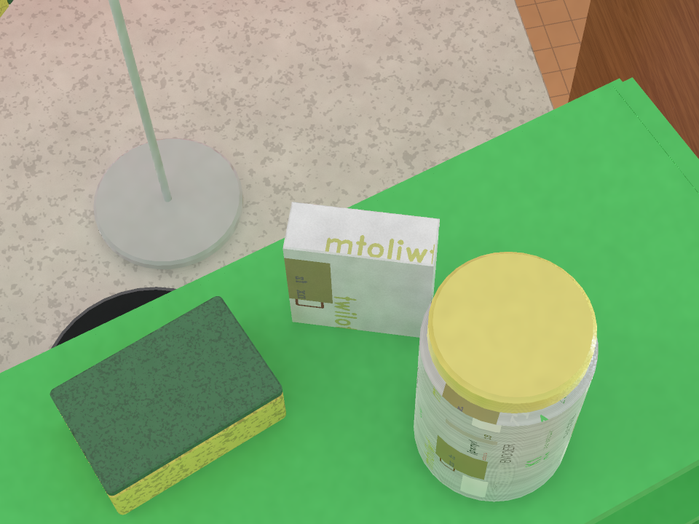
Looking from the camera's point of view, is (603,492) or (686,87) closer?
(603,492)

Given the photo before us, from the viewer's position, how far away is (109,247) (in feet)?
4.273

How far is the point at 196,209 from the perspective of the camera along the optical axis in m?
1.309

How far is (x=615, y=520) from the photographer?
0.816 m

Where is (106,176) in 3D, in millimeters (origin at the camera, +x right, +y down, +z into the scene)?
(-250, -88, 1331)

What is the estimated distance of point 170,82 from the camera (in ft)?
4.605

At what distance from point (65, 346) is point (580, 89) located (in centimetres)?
139.9

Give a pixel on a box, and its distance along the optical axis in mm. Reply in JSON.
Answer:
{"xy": [360, 268], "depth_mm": 641}

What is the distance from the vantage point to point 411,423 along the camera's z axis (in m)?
0.678

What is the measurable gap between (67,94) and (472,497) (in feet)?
2.907

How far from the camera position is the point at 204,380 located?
652 millimetres

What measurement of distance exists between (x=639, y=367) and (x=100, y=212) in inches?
29.49

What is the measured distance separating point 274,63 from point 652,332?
0.796 metres

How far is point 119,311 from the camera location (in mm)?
1210

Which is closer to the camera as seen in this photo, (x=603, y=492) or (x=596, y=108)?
(x=603, y=492)

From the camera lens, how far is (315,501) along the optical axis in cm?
65.9

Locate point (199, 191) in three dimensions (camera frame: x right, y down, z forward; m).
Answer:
(-0.154, -0.072, 1.320)

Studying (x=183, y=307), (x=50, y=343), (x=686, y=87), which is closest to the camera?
(x=183, y=307)
